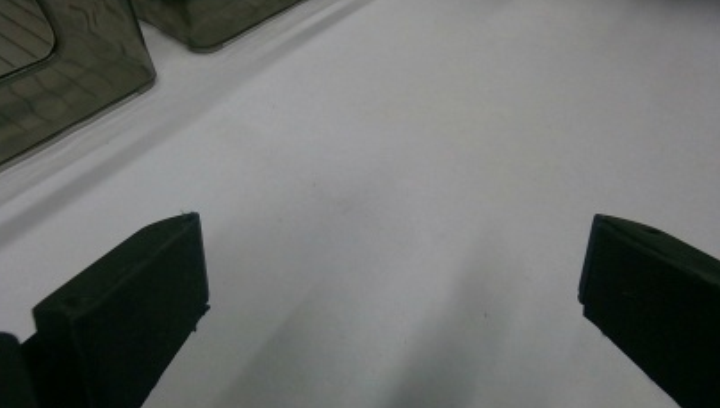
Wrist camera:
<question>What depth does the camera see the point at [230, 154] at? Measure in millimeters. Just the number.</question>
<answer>165</answer>
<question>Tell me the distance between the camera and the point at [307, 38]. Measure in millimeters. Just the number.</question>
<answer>222</answer>
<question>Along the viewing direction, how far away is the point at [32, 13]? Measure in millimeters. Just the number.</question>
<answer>129</answer>
